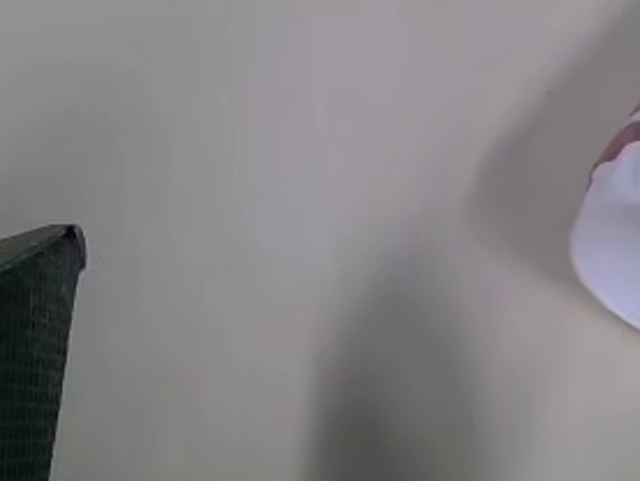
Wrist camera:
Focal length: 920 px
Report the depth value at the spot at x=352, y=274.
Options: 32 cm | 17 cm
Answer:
17 cm
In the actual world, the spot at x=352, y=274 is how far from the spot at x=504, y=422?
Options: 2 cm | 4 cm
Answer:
4 cm
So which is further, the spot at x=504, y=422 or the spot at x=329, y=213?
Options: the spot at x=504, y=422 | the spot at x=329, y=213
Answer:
the spot at x=329, y=213
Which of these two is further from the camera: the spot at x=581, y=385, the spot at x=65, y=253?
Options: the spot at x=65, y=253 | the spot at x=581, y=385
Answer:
the spot at x=581, y=385
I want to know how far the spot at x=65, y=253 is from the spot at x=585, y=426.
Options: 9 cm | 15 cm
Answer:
9 cm
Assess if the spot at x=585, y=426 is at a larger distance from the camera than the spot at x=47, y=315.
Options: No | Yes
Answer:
Yes
